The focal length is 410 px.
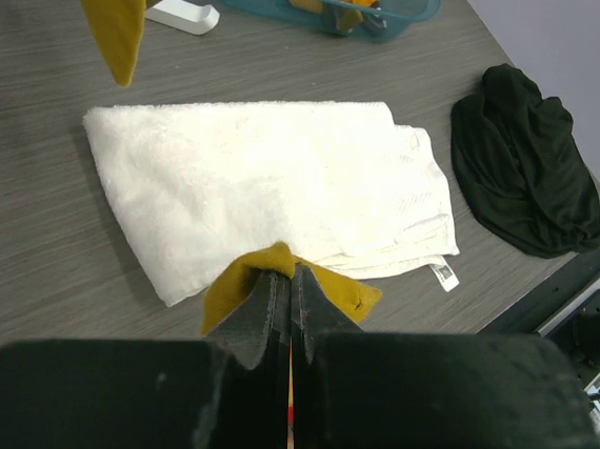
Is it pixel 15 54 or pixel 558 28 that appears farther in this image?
pixel 558 28

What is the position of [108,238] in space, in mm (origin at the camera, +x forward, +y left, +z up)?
(379, 176, -13)

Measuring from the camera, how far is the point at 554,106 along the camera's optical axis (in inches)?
22.18

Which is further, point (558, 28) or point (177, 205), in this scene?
point (558, 28)

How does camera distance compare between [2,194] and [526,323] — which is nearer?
[2,194]

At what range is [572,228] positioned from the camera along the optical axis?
1.857ft

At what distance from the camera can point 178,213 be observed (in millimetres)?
368

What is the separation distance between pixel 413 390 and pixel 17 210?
42.0 centimetres

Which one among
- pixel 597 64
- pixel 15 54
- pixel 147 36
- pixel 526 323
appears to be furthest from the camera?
pixel 597 64

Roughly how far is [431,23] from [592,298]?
1.609ft

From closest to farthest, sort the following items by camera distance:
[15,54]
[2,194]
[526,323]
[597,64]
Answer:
1. [2,194]
2. [15,54]
3. [526,323]
4. [597,64]

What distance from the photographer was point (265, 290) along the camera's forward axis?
0.109 meters

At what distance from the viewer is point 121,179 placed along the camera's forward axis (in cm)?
37.2

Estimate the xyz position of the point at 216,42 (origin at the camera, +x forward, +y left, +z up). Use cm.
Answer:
(50.9, 10.4, 22.7)

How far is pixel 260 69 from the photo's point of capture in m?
0.518

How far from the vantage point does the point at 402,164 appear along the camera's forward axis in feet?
1.645

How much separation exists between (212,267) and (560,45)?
0.710 metres

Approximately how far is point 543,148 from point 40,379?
2.066 ft

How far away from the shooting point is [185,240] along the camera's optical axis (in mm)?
356

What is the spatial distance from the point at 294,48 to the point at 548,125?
0.354 m

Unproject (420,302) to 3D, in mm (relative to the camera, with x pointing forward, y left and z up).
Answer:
(473, -138, -89)

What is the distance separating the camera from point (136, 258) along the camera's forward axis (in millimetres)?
362

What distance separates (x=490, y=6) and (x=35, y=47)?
75.5 cm
